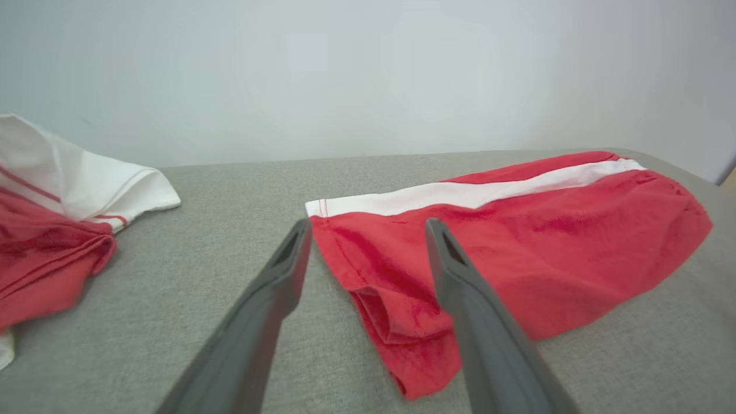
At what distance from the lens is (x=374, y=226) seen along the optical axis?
21.4cm

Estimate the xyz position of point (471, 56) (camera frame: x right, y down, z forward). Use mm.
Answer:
(186, -273, 513)

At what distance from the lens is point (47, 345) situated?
14.6 centimetres

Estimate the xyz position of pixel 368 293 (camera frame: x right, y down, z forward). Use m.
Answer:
(0.000, 0.050, 0.170)

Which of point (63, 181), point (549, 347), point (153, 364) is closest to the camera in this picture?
point (153, 364)

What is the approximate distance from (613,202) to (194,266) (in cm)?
31.0

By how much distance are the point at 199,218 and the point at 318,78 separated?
321mm

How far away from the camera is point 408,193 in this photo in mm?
256

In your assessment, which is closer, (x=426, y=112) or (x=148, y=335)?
(x=148, y=335)

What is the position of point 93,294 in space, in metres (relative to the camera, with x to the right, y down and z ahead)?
(-0.175, 0.056, 0.174)

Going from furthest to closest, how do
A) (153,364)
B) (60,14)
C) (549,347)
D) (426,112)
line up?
(426,112) → (60,14) → (549,347) → (153,364)

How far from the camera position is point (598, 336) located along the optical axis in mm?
185

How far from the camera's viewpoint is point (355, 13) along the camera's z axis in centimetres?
43.0

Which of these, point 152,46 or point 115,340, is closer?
point 115,340

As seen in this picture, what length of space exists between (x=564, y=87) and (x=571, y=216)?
53.1 cm

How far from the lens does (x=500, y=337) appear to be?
0.065 metres

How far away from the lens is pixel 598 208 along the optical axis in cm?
21.8

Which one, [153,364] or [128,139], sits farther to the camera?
[128,139]

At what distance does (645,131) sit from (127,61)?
1.127 meters

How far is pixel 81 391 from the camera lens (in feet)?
0.433

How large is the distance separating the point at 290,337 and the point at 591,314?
184 mm

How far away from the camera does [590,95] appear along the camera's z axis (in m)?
0.628

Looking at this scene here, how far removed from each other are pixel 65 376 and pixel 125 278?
64mm
